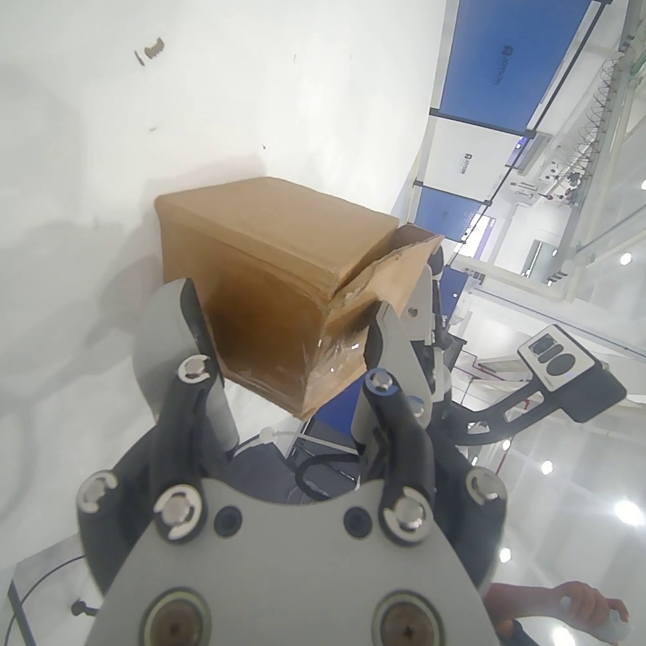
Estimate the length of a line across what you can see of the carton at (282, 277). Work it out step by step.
True size: about 9.6 cm
Endpoints: (154, 205), (365, 324)
Apparent size = sqrt((365 - 154)^2 + (324 - 205)^2) = 242 px
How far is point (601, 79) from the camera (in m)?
3.796
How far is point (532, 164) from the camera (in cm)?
498.8
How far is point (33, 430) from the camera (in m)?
0.111
